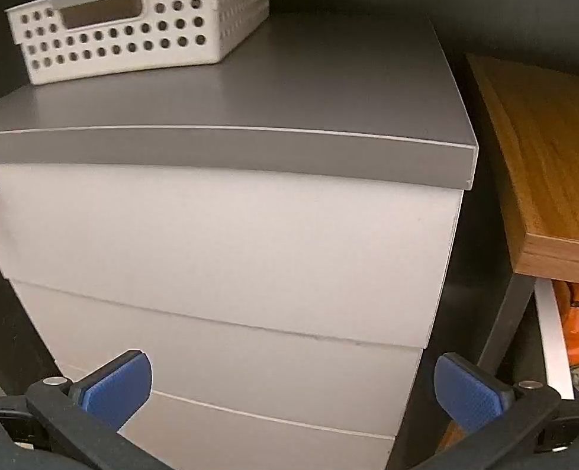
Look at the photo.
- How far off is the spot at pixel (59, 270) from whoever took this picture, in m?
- I'd say 0.355 m.
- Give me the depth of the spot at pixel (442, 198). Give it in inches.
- 9.1 in, roughly.
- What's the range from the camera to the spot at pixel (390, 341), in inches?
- Close to 12.2 in.
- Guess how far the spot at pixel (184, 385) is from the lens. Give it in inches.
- Depth: 16.5 in.
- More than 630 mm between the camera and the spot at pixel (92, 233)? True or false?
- False
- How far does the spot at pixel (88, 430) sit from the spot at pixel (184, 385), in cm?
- Around 38.0 cm.
